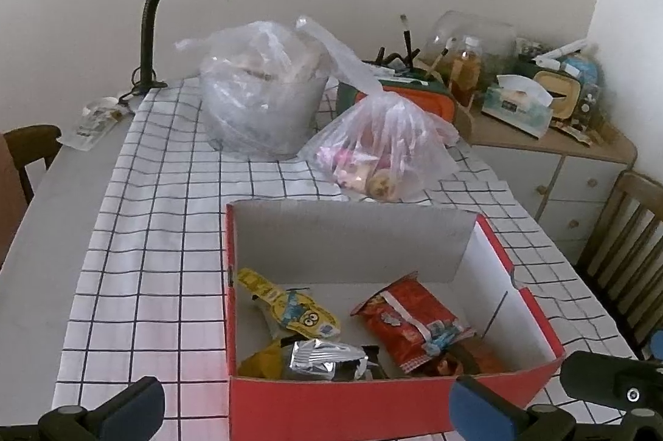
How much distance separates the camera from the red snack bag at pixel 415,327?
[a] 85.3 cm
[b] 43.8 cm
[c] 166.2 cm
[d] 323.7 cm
b
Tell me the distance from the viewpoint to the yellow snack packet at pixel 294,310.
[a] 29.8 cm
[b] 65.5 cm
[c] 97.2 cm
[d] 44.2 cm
d
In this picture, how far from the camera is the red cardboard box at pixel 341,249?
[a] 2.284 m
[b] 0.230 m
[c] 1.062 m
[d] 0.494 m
d
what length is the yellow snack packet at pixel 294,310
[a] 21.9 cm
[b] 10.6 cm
b
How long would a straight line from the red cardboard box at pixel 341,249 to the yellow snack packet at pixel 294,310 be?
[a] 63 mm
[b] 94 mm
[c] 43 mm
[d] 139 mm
b
